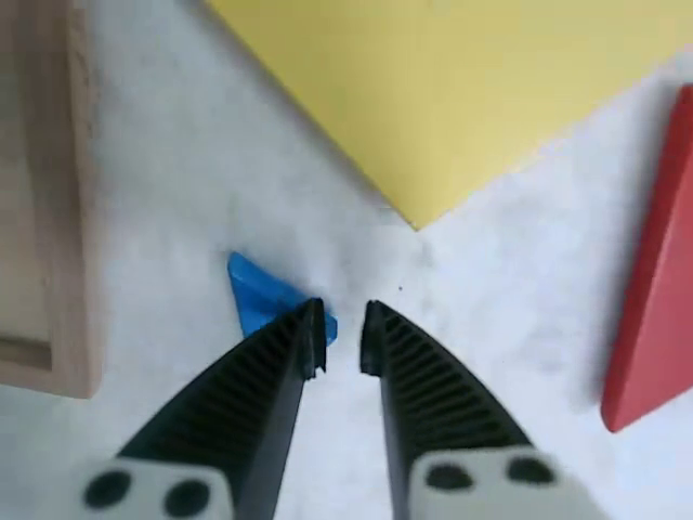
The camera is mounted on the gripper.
Is the small blue triangle seen at (251, 290) farther from the camera than the spot at (409, 397), or is it the other way around?
The small blue triangle seen at (251, 290)
For my depth test, please say which of the spot at (545, 90) and the spot at (43, 362) is the farther object.
The spot at (43, 362)
Give me the depth of the spot at (183, 324).
Around 14 cm
In terms of distance from the camera, by what margin does the spot at (602, 441) exceed the spot at (465, 164)?
Around 5 cm
Need depth of the spot at (514, 295) from the camera.
Around 13 cm
What distance is there between the small blue triangle seen at (251, 290) and the spot at (409, 397)?
Around 5 cm
